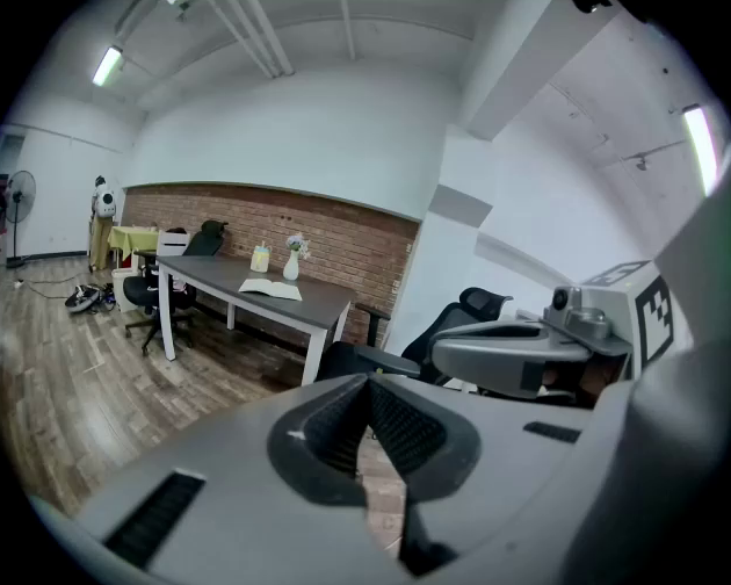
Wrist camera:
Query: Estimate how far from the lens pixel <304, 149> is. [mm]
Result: 1150 millimetres
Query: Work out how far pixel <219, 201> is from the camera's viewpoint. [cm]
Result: 138.9 centimetres
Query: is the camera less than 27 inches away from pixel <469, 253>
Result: no
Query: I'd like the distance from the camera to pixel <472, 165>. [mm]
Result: 903 millimetres
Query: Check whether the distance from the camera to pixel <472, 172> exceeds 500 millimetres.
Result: yes
